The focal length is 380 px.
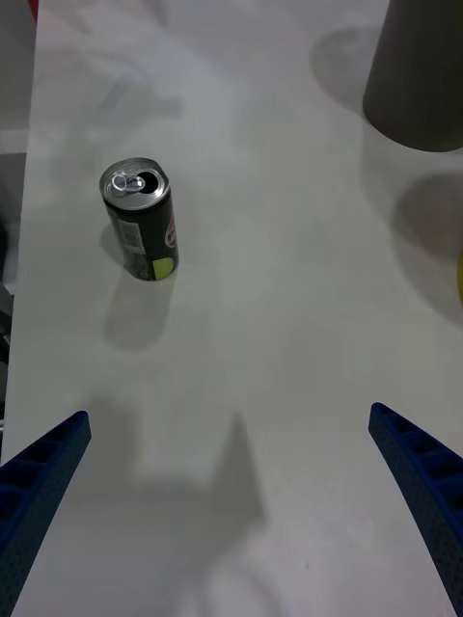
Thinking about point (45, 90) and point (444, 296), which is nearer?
point (444, 296)

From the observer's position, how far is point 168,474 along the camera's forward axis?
284mm

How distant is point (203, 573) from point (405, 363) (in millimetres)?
236

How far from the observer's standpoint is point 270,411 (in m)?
0.311

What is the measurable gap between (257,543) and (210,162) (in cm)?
37.7

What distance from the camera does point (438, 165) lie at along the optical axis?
0.456 metres

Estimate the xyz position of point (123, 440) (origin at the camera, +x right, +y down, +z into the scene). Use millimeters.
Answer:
(-80, 100, 293)

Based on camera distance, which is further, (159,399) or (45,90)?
(45,90)

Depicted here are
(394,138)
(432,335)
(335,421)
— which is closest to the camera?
(335,421)

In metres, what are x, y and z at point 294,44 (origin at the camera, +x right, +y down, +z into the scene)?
(0.099, -0.393, 0.552)

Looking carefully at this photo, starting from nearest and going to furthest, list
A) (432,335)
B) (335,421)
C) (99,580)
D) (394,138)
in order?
(99,580) → (335,421) → (432,335) → (394,138)

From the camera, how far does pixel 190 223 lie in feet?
1.286

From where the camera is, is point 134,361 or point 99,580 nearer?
point 99,580

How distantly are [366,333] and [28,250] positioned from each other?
0.332 metres

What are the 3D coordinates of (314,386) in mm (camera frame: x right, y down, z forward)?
(75, 64, 324)

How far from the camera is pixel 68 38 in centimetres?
52.5

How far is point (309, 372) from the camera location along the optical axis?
1.078 ft

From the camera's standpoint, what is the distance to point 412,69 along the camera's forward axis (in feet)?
1.311

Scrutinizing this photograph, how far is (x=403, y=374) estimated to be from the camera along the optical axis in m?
0.335

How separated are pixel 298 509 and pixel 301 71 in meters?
0.543

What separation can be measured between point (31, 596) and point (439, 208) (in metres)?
0.511

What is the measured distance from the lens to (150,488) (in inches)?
10.97

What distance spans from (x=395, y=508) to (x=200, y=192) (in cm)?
34.5
